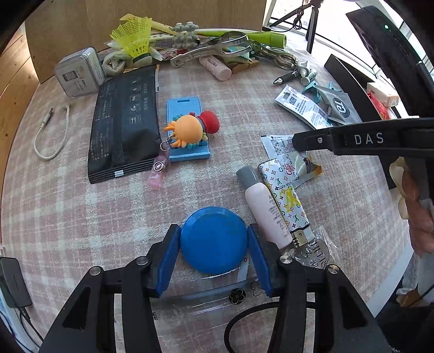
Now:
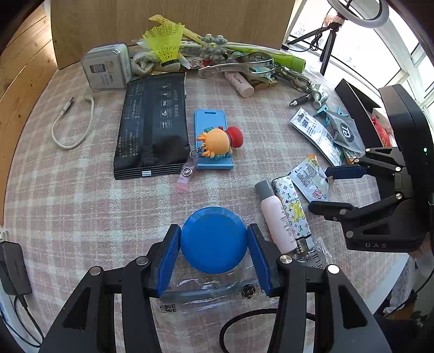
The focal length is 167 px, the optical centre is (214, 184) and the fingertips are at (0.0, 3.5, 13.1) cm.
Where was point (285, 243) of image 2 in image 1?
[276, 238]
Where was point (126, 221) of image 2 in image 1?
[103, 226]
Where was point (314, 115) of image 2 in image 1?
[302, 92]
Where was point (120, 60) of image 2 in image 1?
[88, 64]
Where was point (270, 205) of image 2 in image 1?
[255, 195]
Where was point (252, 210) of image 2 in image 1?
[236, 202]
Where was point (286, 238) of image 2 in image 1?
[277, 231]
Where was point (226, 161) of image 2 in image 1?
[202, 149]
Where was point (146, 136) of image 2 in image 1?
[115, 134]
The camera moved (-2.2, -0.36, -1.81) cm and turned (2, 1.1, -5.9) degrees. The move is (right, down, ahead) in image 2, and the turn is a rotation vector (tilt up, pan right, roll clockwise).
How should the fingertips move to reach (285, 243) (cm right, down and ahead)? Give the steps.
Match in image 1: (276, 238)
Lens distortion: too large to triangulate
Estimated depth ≈ 13.0 cm
Right of the camera ≈ 6.2 cm
Down from the camera ≈ 5.2 cm
From the fingertips = (right, down, depth) - fingertips = (6.2, 5.2, 13.0) - (0.0, 3.5, 13.1) = (6.2, 1.7, -0.1) cm
Between the fingers? no
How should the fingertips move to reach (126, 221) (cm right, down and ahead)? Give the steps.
Match in image 1: (103, 226)
Lens distortion: too large to triangulate
Estimated depth ≈ 13.1 cm
Right of the camera ≈ -7.8 cm
Down from the camera ≈ 3.3 cm
From the fingertips = (right, down, depth) - fingertips = (-7.8, 3.3, 13.1) - (0.0, 3.5, 13.1) = (-7.8, -0.2, 0.0) cm
Between the fingers? no
